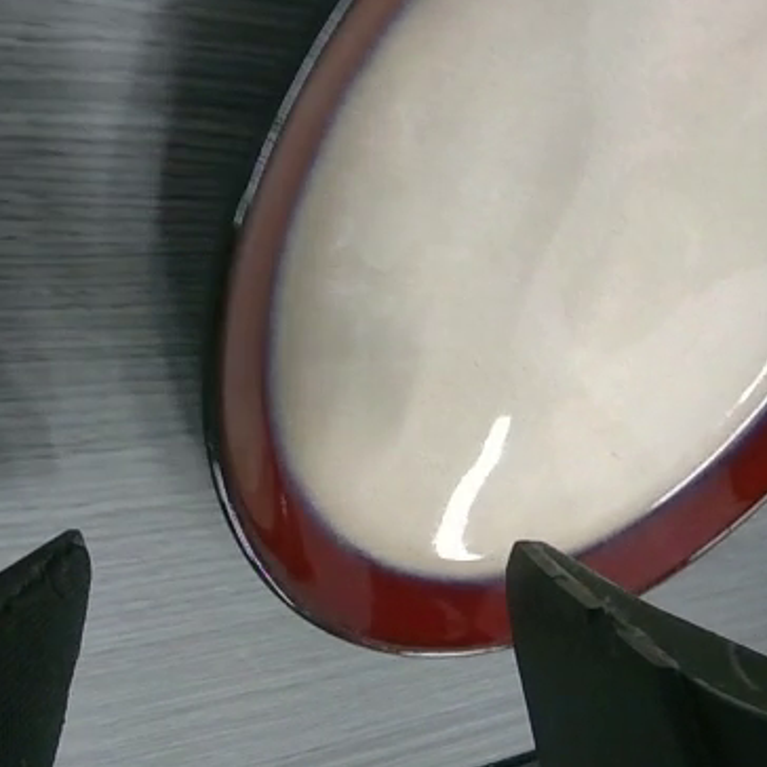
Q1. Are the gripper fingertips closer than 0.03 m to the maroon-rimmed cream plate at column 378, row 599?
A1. nope

